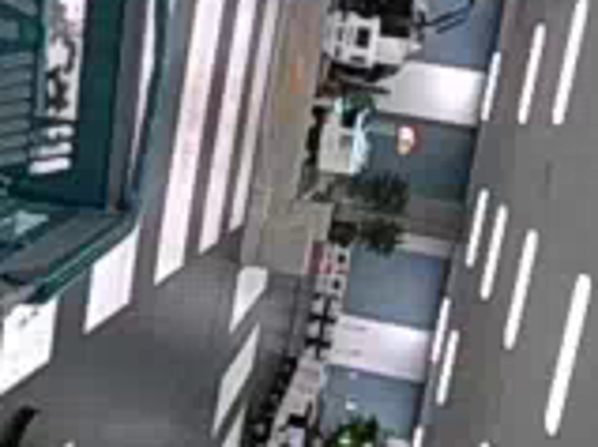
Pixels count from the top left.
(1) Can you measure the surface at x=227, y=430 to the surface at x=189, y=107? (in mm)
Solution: Roughly 4550 mm.
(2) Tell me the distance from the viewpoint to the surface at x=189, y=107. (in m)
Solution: About 4.132 m.
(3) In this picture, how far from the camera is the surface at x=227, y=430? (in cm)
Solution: Somewhere near 787.0 cm.
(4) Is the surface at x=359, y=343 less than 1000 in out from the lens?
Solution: Yes.
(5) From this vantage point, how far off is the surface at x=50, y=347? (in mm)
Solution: The surface at x=50, y=347 sits about 2876 mm away.
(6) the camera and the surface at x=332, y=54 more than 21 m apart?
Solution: No.
